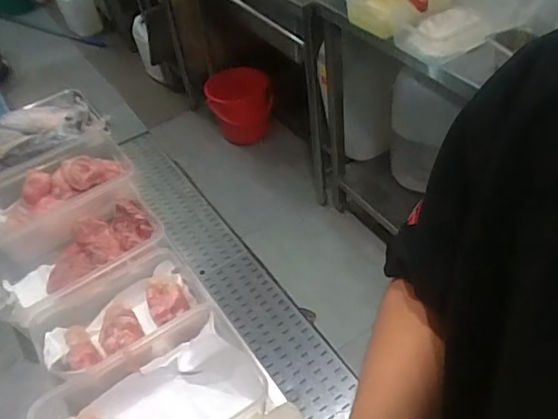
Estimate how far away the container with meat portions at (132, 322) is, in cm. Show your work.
Edge pixels: (45, 366), (200, 282)
Actual span ~ 25.2 cm
Span in the image = sqrt((200 - 45)**2 + (366 - 282)**2) = 176 px
Focal length ~ 510 px
Depth = focal length * actual span / span in the image = 510 * 25.2 / 176 = 73.0 cm
